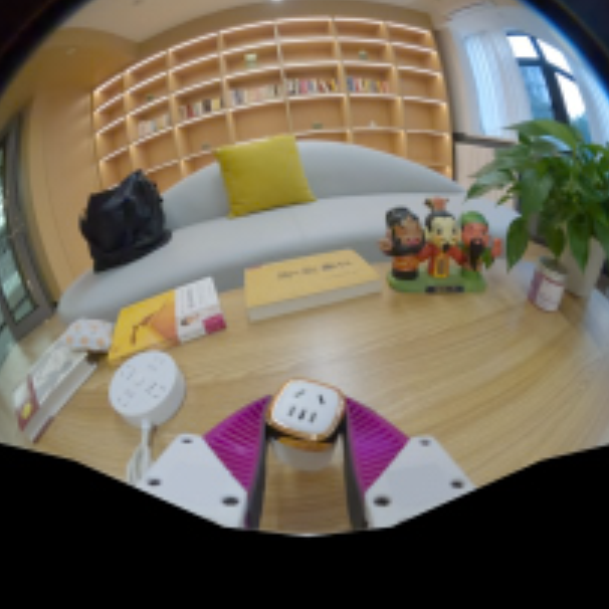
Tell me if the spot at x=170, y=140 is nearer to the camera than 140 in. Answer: Yep
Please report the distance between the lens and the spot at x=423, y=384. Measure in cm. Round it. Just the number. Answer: 24
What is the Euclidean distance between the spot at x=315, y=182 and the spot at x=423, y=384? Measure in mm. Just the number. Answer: 1149
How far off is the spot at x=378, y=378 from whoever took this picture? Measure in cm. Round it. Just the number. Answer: 26
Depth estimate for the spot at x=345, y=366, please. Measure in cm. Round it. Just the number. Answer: 28
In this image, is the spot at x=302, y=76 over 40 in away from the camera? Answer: Yep
